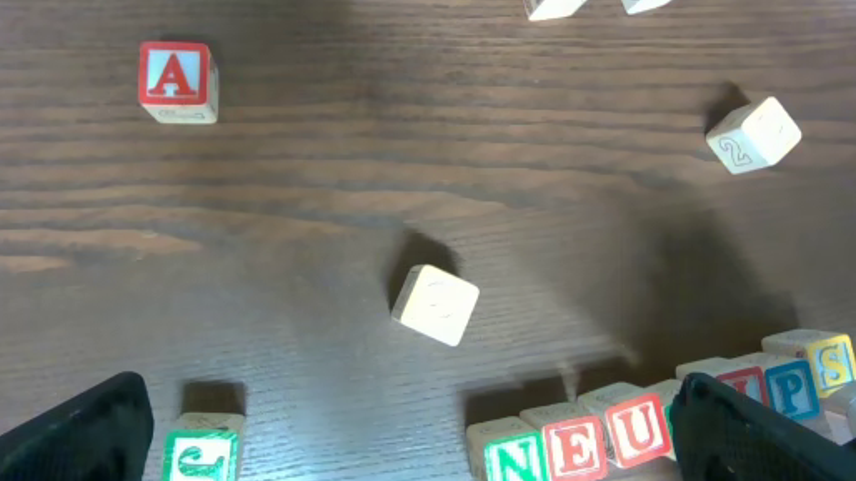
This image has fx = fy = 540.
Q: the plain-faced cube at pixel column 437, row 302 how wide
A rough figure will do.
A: approximately 4 cm
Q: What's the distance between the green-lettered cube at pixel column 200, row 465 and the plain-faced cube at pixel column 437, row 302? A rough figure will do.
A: approximately 12 cm
